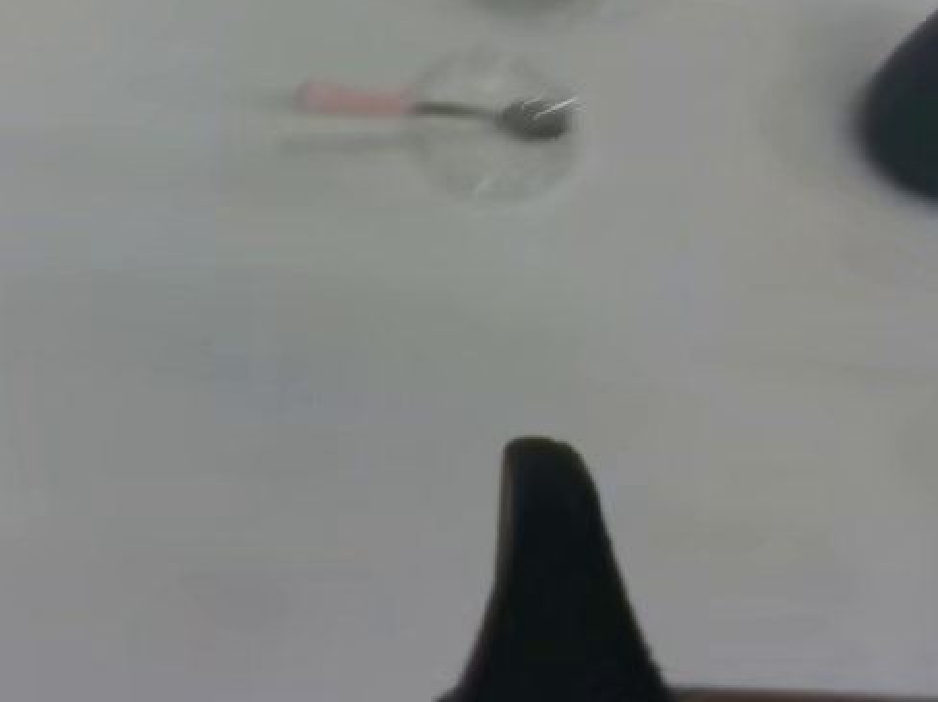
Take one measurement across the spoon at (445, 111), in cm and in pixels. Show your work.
True span: about 13.9 cm
Edges: (300, 102), (572, 119)
Span in pixels = sqrt((572 - 300)^2 + (119 - 102)^2) = 273 px
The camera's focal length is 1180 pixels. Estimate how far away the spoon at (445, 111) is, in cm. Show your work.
Depth = focal length * true span / span in pixels = 1180 * 13.9 / 273 = 60.1 cm
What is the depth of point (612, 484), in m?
0.520
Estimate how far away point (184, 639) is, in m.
0.470
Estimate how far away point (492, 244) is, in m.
0.569
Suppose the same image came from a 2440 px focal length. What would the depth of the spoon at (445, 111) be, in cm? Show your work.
Depth = focal length * true span / span in pixels = 2440 * 13.9 / 273 = 124.2 cm
